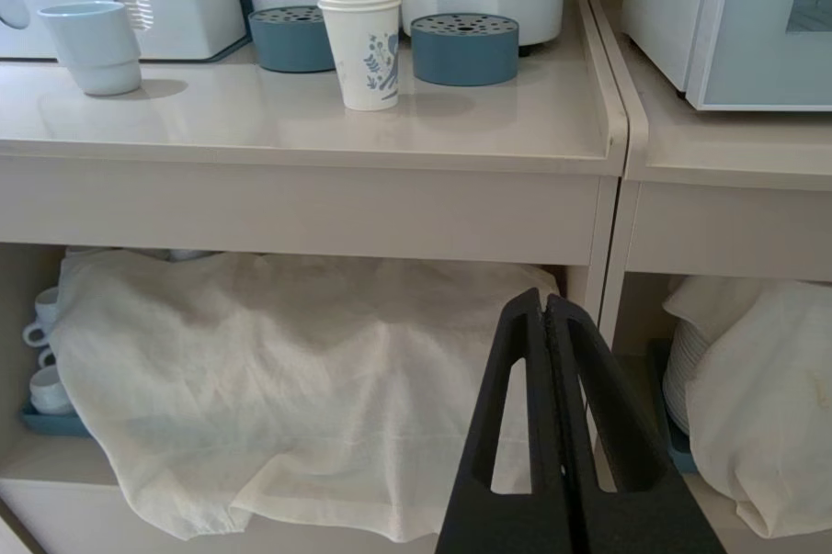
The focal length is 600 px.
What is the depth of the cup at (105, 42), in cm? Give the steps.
Real span: about 7.4 cm
Edges: (58, 59), (135, 33)
Span in pixels = sqrt((135 - 58)^2 + (59 - 33)^2) = 81 px
Distance = focal length * real span / span in pixels = 600 * 7.4 / 81 = 54.8 cm
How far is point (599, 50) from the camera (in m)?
0.652
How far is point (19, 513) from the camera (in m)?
0.877
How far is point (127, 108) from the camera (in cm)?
57.1
